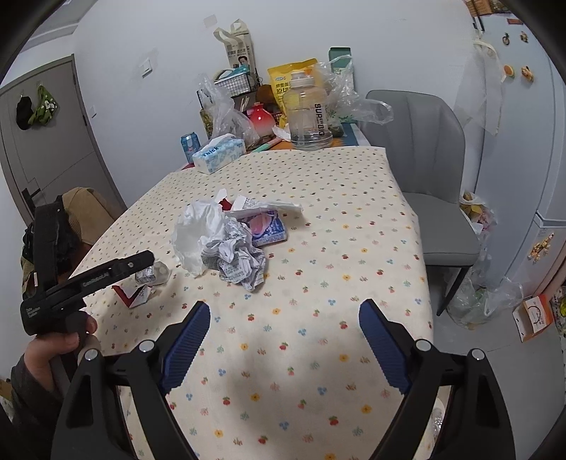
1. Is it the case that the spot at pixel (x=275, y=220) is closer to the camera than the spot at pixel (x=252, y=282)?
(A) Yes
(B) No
B
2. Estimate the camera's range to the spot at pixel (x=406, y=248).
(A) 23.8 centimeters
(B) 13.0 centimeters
A
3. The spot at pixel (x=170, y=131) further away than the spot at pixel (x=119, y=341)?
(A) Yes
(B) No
A
